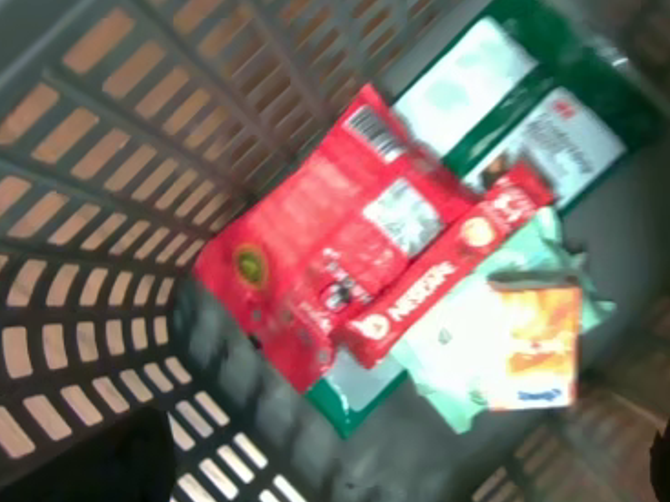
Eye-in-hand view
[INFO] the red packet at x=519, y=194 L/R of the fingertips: right
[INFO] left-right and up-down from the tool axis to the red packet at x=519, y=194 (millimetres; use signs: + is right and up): (67, -70)
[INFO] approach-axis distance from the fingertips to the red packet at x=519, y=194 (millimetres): 271
